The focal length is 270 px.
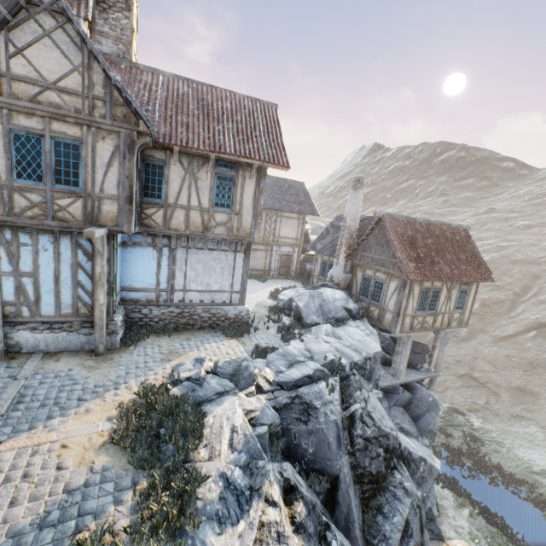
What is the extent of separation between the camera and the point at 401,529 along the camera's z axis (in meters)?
7.84

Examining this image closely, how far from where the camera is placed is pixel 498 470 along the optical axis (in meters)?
18.4

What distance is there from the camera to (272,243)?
23250 millimetres

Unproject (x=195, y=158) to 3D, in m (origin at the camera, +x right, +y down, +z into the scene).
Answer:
(-2.78, -4.13, 9.84)

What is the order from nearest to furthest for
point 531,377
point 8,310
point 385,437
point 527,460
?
point 8,310 < point 385,437 < point 527,460 < point 531,377

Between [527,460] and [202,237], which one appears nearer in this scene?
[202,237]

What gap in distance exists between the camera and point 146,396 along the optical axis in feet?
23.0

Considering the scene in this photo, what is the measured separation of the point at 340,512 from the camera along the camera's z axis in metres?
6.67

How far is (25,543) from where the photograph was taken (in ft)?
12.9

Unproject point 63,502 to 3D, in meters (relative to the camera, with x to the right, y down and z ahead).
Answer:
(-3.45, 3.78, 4.50)

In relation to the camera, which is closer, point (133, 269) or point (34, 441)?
point (34, 441)

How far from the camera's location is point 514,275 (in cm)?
3991

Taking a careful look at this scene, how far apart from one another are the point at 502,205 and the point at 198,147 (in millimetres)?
88219

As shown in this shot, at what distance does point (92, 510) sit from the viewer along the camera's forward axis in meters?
4.43

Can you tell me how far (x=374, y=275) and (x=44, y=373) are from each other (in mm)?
14653

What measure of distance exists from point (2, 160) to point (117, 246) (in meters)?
3.44

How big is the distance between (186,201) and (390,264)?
413 inches

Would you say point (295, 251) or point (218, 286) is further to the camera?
point (295, 251)

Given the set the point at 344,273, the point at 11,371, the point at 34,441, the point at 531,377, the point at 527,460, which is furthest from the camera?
the point at 531,377

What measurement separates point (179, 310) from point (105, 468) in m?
6.49

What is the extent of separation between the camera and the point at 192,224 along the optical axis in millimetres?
10297

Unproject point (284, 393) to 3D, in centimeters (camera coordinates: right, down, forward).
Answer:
(34, 356, 805)

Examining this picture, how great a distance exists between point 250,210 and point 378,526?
36.0 feet
